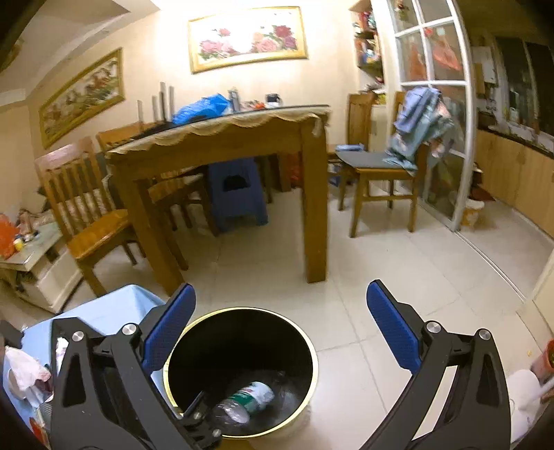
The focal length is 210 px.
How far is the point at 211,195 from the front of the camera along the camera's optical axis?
1.349 meters

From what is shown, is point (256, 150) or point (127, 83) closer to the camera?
point (256, 150)

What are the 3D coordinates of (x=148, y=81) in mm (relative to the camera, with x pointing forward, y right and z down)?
(1563, -1402, -1508)

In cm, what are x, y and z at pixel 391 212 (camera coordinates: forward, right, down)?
(146.4, 85.1, -8.1)

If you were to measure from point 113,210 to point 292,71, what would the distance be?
1984 millimetres

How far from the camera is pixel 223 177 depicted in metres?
1.326

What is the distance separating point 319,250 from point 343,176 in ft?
2.387

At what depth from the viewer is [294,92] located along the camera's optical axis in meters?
1.858

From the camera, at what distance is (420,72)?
1069 mm

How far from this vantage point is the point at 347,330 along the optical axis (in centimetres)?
71.7

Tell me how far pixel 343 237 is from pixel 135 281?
132.2 centimetres

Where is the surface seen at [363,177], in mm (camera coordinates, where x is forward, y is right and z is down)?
(1029, 430, -237)

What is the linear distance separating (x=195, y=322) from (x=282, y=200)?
1.589 m

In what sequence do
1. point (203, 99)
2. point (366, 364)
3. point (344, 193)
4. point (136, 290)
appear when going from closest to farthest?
point (136, 290), point (366, 364), point (203, 99), point (344, 193)

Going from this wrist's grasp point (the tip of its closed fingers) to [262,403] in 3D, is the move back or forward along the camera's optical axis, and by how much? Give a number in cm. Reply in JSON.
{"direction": "forward", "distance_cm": 16.7}

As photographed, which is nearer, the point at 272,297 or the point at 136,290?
the point at 136,290

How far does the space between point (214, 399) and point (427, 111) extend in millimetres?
1406

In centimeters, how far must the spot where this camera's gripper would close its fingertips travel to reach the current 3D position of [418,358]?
9.1

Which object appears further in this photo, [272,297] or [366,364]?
[272,297]

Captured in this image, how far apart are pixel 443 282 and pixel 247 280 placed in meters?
1.012

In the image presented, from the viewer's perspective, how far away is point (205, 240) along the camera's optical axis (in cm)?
141.7

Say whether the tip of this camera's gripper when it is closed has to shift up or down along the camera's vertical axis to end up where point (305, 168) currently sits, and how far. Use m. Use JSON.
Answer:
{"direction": "up", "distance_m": 0.219}

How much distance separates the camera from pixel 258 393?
12.36 inches

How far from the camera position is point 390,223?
133.1cm

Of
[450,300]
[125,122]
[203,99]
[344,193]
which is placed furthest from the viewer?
[125,122]

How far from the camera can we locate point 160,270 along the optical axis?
0.862m

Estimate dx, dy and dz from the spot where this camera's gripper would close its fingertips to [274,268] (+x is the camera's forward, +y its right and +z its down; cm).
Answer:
(97.4, -3.0, 20.0)
